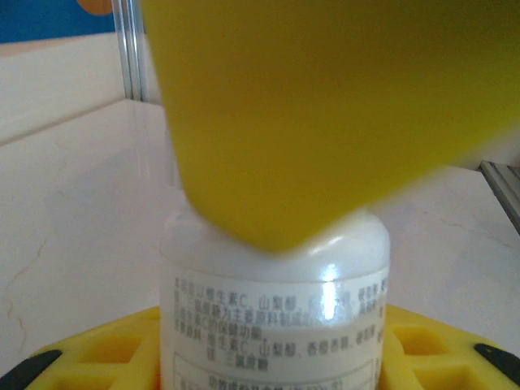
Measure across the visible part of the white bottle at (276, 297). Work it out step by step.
True size ≈ 4.1 cm
Edges: (160, 297), (386, 297)
Size in pixels = 386 − 160 = 226 px
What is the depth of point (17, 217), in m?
0.332
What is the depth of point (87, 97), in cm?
60.8
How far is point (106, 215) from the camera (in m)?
0.350
